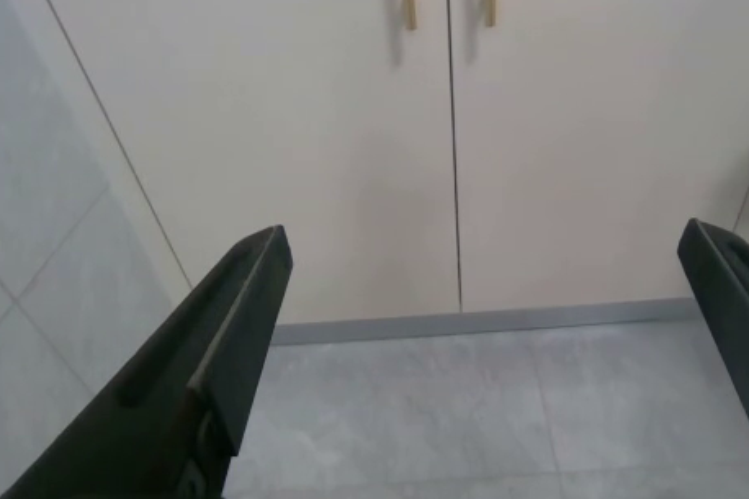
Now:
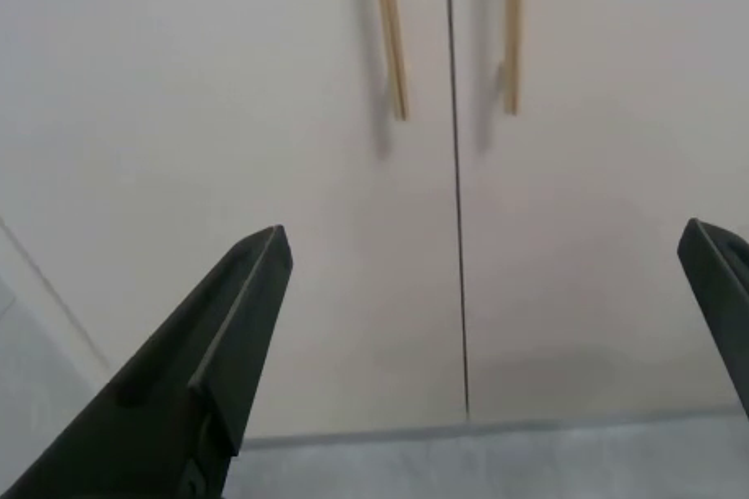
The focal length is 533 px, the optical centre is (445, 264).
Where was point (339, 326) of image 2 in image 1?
[358, 210]
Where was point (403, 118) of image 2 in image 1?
[412, 29]
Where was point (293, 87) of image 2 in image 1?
[336, 4]
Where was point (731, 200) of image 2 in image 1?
[655, 105]
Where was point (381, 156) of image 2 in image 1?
[396, 61]
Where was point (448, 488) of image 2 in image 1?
[442, 375]
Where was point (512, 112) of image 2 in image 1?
[492, 25]
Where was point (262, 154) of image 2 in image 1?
[311, 57]
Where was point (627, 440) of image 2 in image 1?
[592, 341]
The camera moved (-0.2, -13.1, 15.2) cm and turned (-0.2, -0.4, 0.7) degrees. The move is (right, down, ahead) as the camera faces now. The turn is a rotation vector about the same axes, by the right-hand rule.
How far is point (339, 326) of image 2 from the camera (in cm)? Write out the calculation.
Same point in image 1: (358, 210)
Lens distortion: small
Corrected for the turn = (358, 210) rotated by (0.2, 0.4, -0.7) degrees = (361, 209)
Shift in y = 209 - 326 = -117 px
Pixels from centre = 209 - 264 = -55 px
Depth = (focal length * move down - pixels from centre * move ahead) / shift = (533 * (-13.1) - (-55) * 15.2) / (-117) = (-6982.3 - (-836)) / (-117) = -6146.3 / (-117) = 52.5 cm
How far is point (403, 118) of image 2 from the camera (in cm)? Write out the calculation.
Same point in image 1: (412, 29)
Lens distortion: small
Corrected for the turn = (412, 29) rotated by (0.2, 0.4, -0.7) degrees = (413, 27)
Shift in y = 27 - 118 = -91 px
Pixels from centre = 27 - 264 = -237 px
Depth = (focal length * move down - pixels from centre * move ahead) / shift = (533 * (-13.1) - (-237) * 15.2) / (-91) = (-6982.3 - (-3602.4)) / (-91) = -3379.9 / (-91) = 37.1 cm
